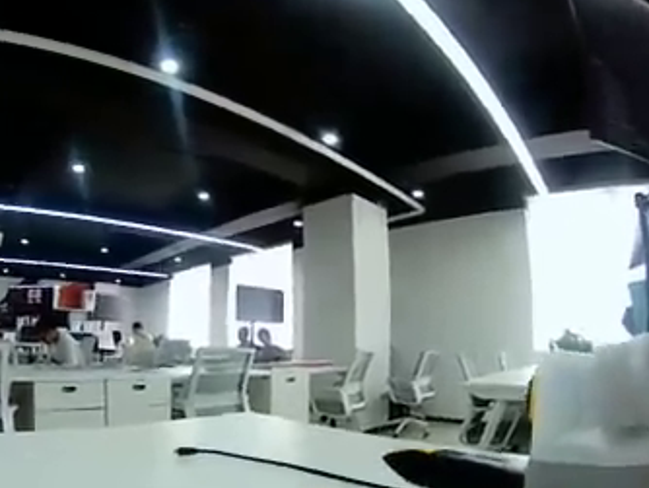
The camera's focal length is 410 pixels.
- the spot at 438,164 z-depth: 4.56 m.
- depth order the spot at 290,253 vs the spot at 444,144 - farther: The spot at 290,253.
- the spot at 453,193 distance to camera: 5.19 m.
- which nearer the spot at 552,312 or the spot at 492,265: The spot at 552,312.
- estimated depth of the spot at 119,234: 5.62 m.
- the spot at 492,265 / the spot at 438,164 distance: 1.52 m.
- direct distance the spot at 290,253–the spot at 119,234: 2.72 m.
